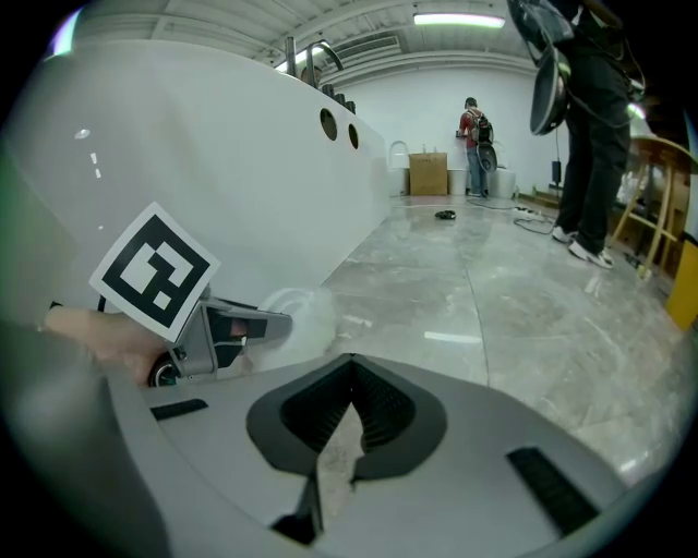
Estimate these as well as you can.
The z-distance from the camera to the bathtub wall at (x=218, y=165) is 179 millimetres.
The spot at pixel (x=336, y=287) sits 438 millimetres from the camera.
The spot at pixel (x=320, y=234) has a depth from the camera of 433 millimetres.
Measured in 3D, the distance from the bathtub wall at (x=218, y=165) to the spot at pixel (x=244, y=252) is 145 millimetres.
